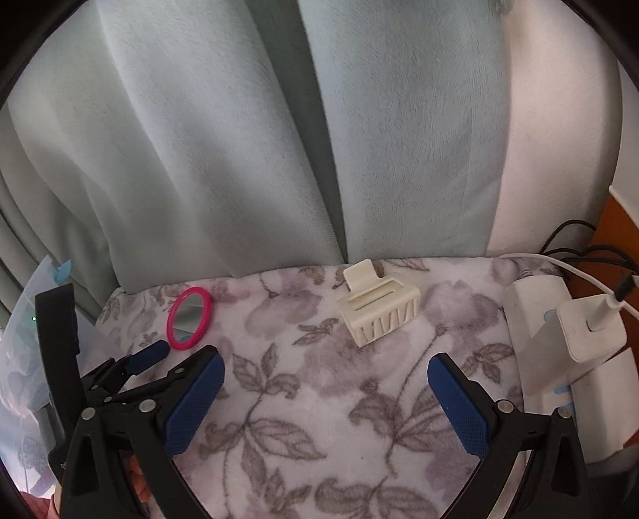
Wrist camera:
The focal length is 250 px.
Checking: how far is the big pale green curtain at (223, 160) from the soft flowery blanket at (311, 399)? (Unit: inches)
Looks like 6.1 in.

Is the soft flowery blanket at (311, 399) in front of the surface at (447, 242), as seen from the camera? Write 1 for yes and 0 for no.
1

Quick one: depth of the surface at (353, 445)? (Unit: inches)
Around 4.7 in.

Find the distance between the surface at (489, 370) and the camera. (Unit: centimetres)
Its depth is about 12.0 cm.

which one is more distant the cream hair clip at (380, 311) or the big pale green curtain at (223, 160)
The cream hair clip is more distant.

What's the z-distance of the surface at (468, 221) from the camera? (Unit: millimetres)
Estimated at 163 mm.

